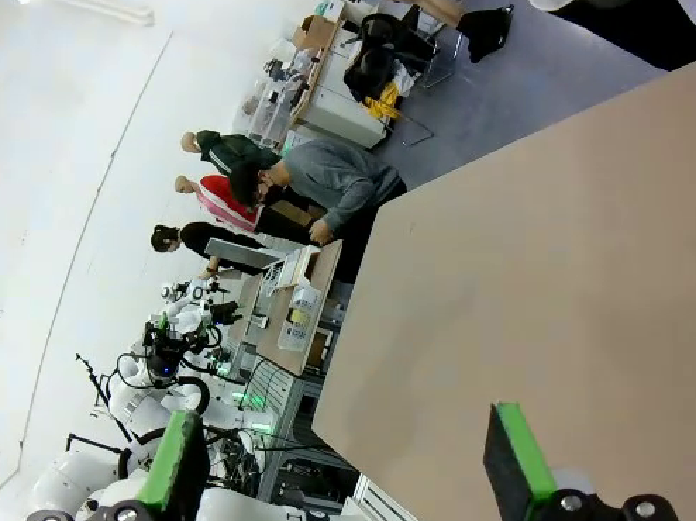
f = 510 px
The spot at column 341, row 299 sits 228.9 centimetres from the camera.
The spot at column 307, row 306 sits 213.9 centimetres from the camera.
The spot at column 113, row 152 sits 448.7 centimetres from the camera.
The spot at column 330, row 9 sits 396.6 centimetres from the camera.
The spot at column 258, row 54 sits 499.2 centimetres from the camera.
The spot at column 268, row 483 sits 209.7 centimetres from the camera.
